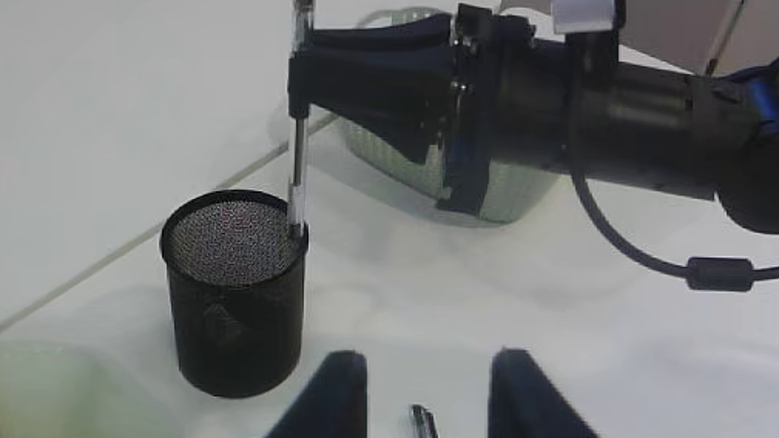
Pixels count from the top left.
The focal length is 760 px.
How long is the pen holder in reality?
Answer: 129 mm
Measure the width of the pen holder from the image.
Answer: 75 mm
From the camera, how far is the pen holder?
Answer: 414 mm
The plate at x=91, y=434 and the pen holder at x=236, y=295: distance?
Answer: 108 mm
